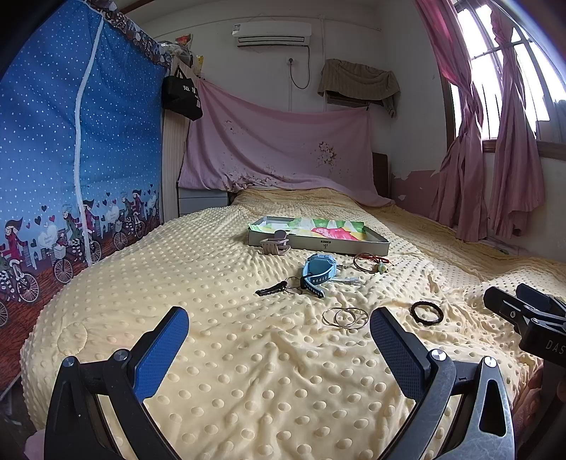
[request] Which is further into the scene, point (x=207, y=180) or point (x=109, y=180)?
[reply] Point (x=207, y=180), by depth.
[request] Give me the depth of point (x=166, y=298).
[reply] It's about 25.9 cm away.
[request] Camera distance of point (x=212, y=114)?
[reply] I'd say 166.3 cm.
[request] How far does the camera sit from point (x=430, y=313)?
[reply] Roughly 27.0 cm.
